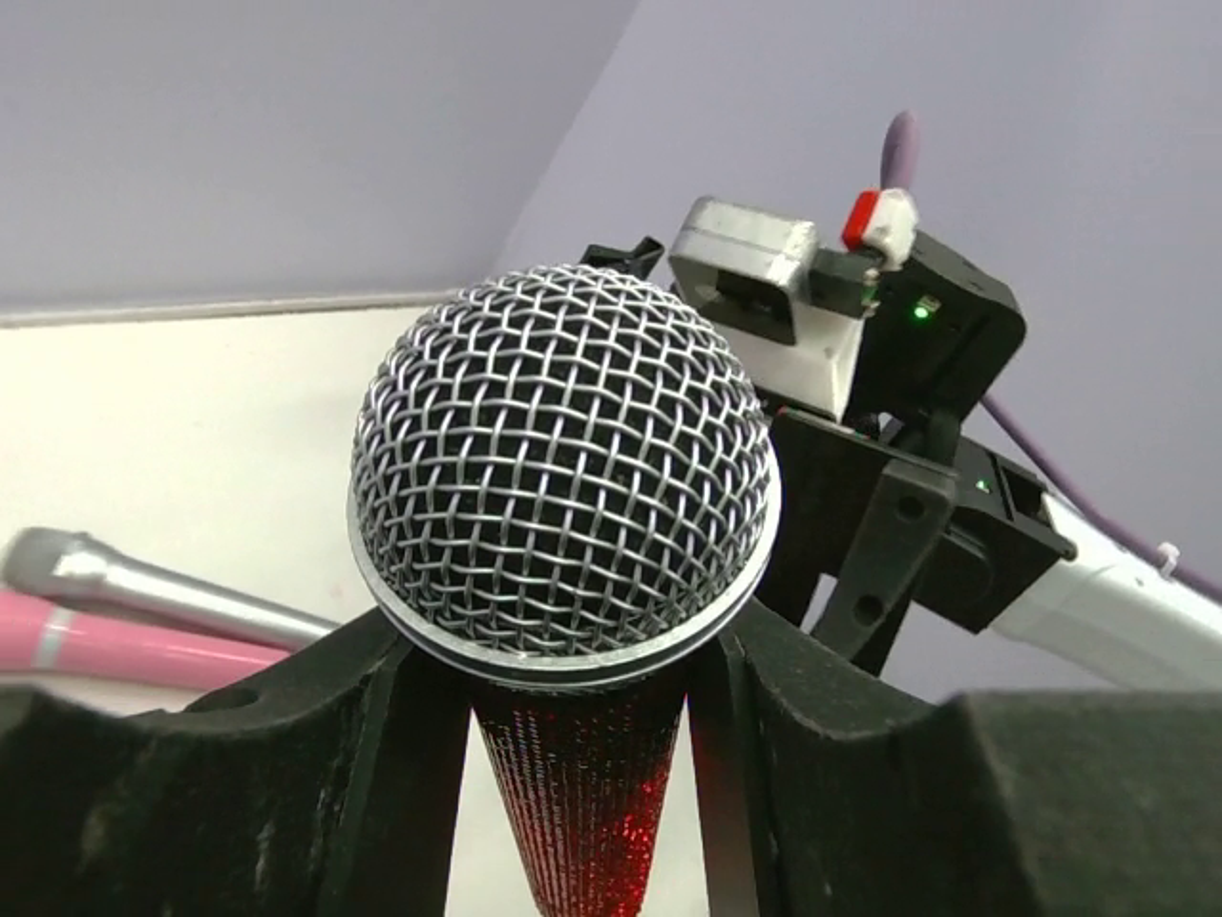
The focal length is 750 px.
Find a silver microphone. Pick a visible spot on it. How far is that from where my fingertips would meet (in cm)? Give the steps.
Where the fingertips would meet: at (583, 562), depth ≈ 14.9 cm
Silver microphone: at (566, 491), depth ≈ 8.3 cm
Ahead = object depth - fingertip depth = 8.3 - 14.9 = -6.6 cm
Right of the fingertips ≈ 0.1 cm
Down from the fingertips ≈ -1.6 cm
Distance = sqrt(ahead^2 + right^2 + down^2) = sqrt((-6.6)^2 + 0.1^2 + (-1.6)^2) = 6.8 cm
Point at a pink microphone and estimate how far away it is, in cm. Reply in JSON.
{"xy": [44, 639], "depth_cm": 43.6}
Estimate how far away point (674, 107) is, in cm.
81.0
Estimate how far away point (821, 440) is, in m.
0.241
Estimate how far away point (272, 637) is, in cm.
52.2
